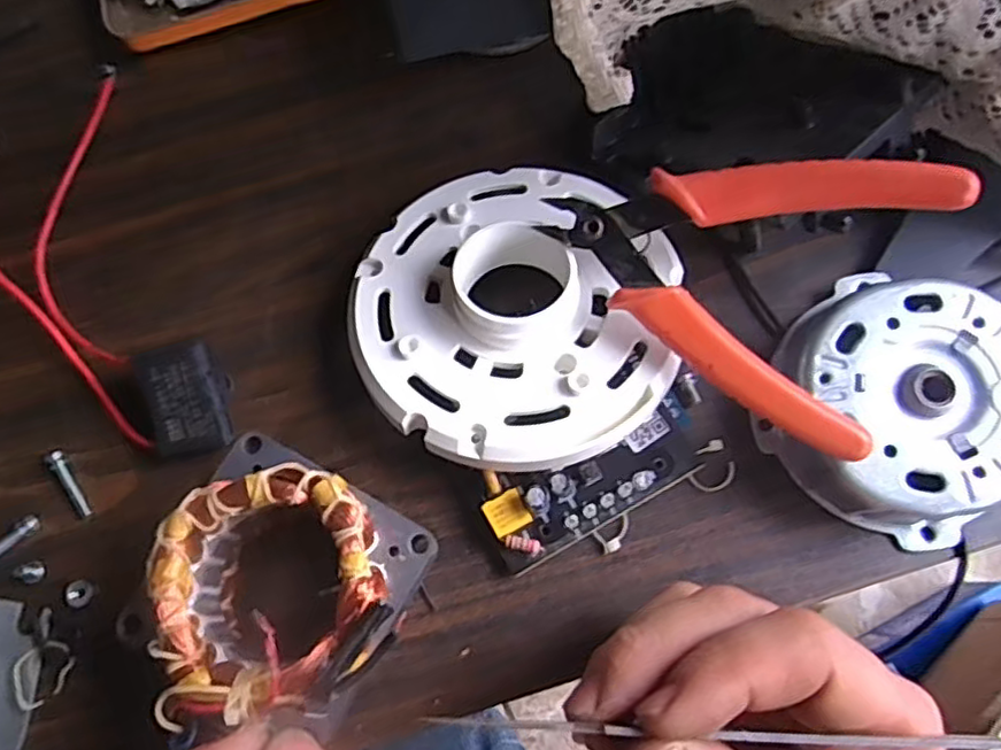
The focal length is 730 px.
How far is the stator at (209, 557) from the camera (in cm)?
21.6
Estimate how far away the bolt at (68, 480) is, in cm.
25.4
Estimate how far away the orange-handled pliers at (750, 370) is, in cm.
22.4
